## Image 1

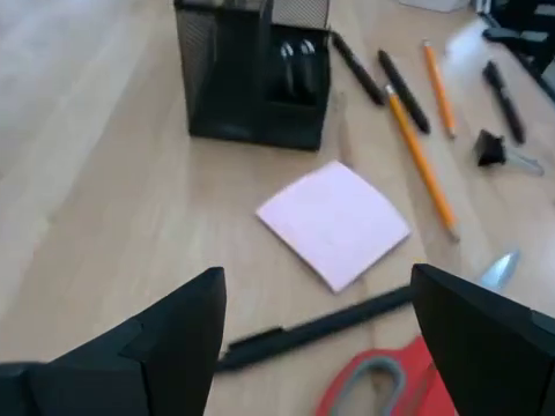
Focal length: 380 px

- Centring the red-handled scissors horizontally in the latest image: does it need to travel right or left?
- left
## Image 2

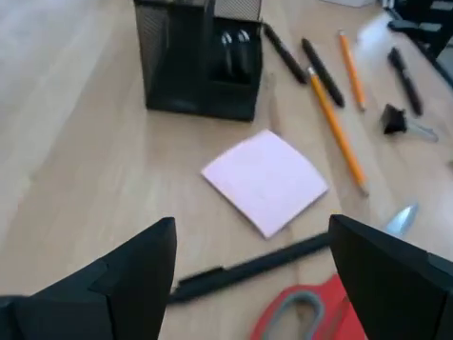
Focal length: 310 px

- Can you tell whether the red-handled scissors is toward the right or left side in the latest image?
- right
